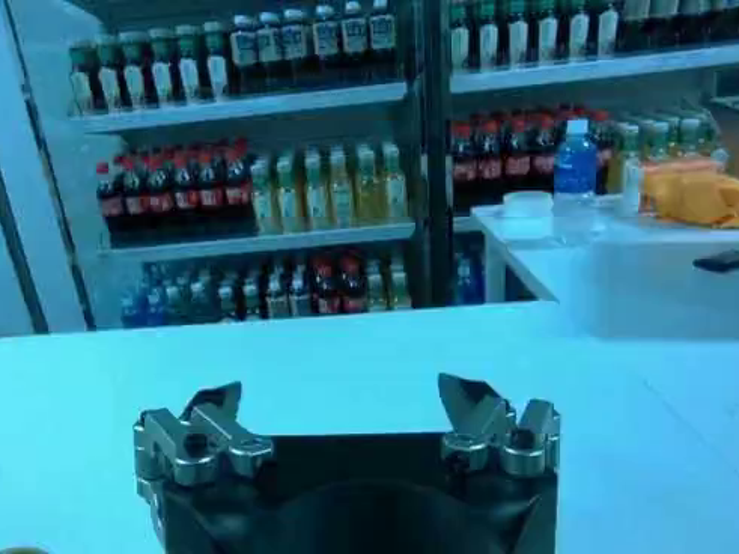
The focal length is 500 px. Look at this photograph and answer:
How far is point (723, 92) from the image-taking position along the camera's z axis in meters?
1.287

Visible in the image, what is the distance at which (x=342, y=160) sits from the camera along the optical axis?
1.315 m

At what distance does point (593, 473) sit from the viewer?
0.410 m

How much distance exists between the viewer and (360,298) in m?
1.389

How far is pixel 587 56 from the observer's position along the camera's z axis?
48.71 inches

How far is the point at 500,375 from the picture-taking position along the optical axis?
538 millimetres
